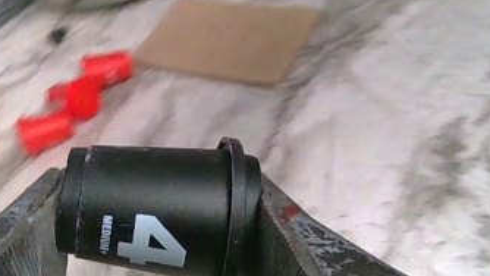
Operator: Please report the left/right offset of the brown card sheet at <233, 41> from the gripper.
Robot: Right 6.6cm.
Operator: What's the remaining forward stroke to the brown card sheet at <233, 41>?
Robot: 29.3cm.
